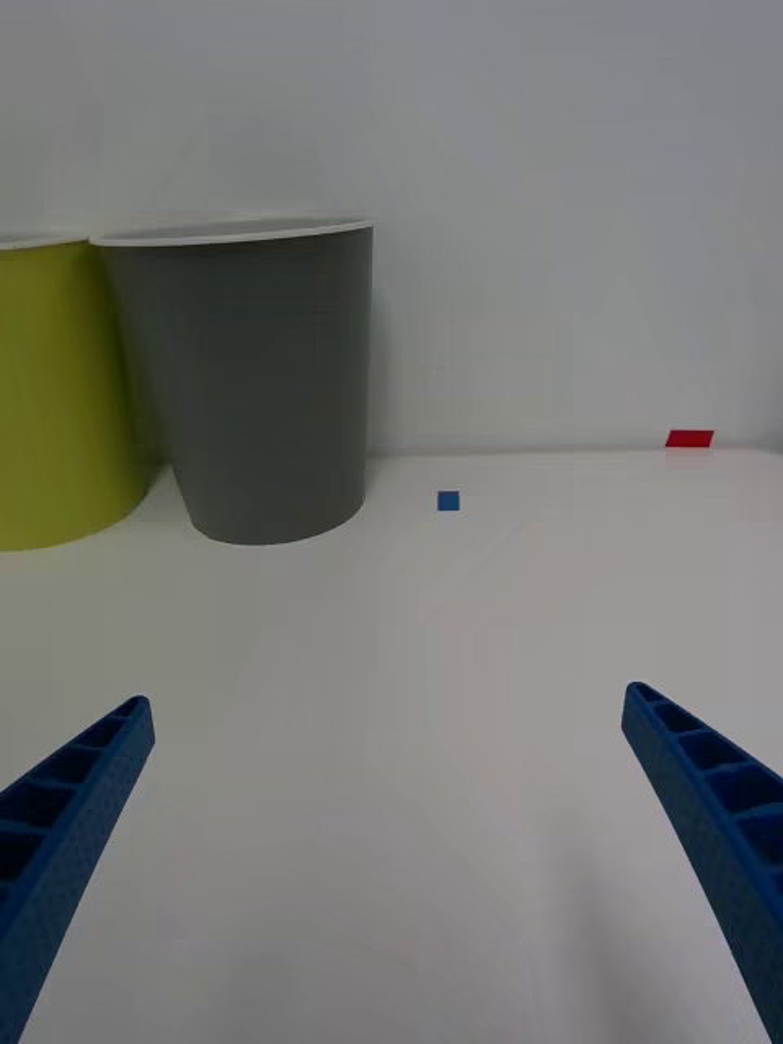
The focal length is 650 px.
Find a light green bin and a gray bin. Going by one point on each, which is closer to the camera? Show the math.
Light green bin: at (56, 390), depth ~ 51.4 cm
Gray bin: at (269, 390), depth ~ 46.2 cm
Comparison: 46.2 < 51.4
Closer to the camera: gray bin
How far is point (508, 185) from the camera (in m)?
0.536
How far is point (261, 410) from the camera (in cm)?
47.0
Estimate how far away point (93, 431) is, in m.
0.551
